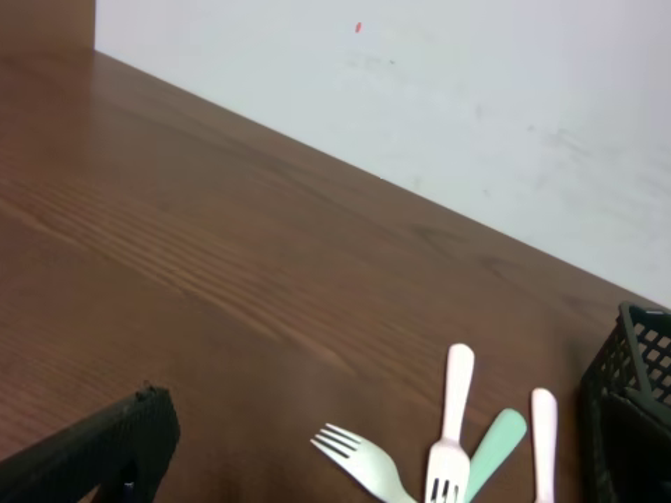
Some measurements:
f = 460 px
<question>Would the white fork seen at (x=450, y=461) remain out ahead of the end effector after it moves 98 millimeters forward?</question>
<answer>yep</answer>
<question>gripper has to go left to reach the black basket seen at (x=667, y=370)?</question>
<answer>nope</answer>
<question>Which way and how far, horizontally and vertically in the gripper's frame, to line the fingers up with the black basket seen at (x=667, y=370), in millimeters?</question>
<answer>The gripper should go 240 millimeters right and 186 millimeters down.</answer>
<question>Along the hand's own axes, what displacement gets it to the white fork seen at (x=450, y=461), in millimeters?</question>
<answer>Measured from the fingertips in the tool frame, the white fork seen at (x=450, y=461) lies 45 millimeters right, 185 millimeters down and 138 millimeters forward.</answer>
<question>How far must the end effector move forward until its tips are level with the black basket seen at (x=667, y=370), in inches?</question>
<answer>About 9.0 inches along the axis.</answer>
